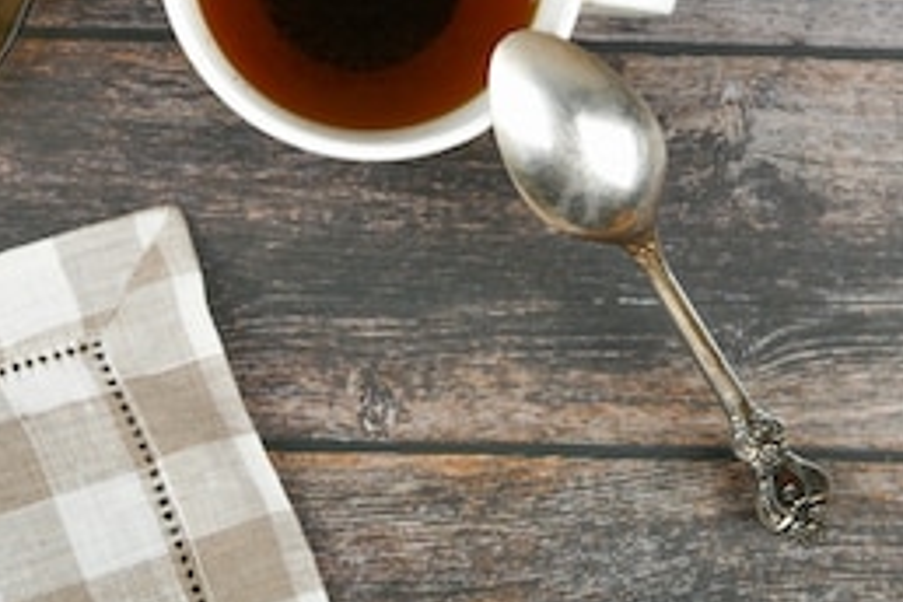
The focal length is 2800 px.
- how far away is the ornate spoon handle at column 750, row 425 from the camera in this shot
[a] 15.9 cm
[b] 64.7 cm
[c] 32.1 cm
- b
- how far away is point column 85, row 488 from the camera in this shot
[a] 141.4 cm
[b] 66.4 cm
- b
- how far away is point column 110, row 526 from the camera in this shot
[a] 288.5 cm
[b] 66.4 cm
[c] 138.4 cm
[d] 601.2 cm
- b
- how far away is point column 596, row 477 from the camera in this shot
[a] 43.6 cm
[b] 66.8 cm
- b
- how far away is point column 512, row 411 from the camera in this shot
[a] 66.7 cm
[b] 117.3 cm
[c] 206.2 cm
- a
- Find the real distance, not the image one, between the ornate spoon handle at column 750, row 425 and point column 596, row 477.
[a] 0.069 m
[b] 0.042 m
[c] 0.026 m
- b
